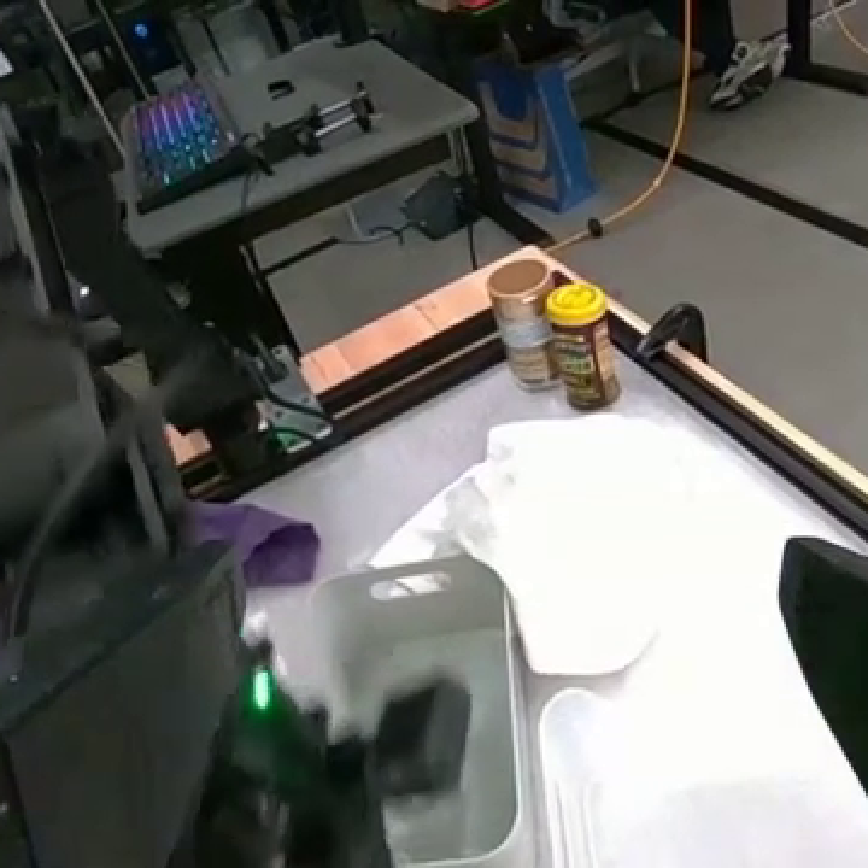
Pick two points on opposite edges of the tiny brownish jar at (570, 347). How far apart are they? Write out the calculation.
Real size ≈ 5.2 cm
Edges: (550, 350), (609, 342)
Apparent size = √((609 - 550)² + (350 - 342)²) = 60 px
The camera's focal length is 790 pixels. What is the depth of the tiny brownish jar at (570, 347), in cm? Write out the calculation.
Depth = focal length · real size / apparent size = 790 · 5.2 / 60 = 68.5 cm
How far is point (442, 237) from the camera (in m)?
2.91
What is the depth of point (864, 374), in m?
1.87
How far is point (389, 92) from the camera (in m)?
1.11
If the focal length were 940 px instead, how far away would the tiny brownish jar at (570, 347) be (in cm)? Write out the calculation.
Depth = focal length · real size / apparent size = 940 · 5.2 / 60 = 81.5 cm
